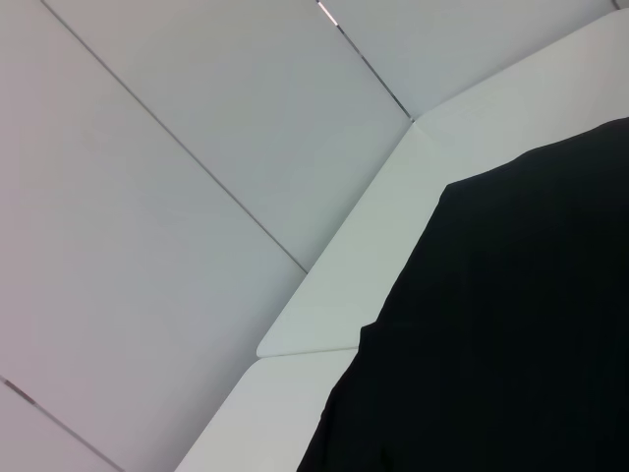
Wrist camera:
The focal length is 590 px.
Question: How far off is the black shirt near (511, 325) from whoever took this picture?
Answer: 49.6 cm

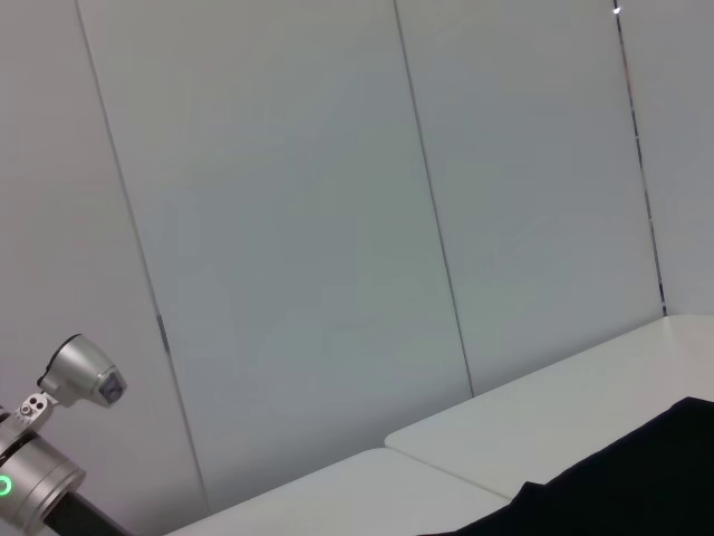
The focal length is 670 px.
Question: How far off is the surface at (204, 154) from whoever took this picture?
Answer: 81.5 cm

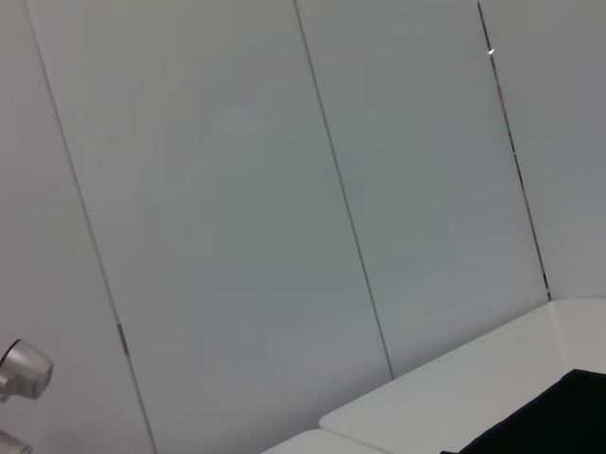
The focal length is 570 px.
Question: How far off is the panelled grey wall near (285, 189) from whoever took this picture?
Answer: 90.8 cm

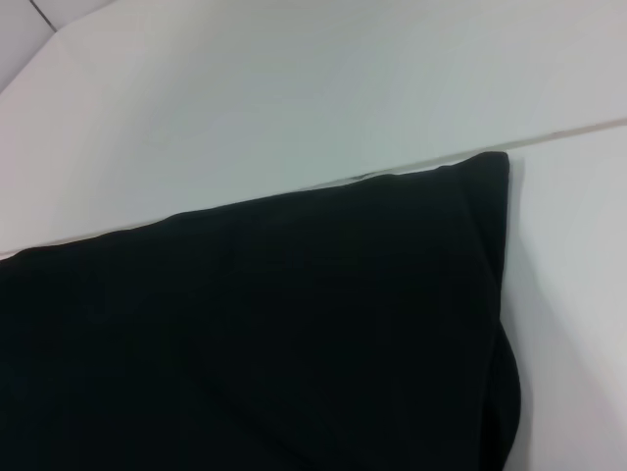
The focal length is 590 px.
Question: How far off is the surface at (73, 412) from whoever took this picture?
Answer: 35.2 cm

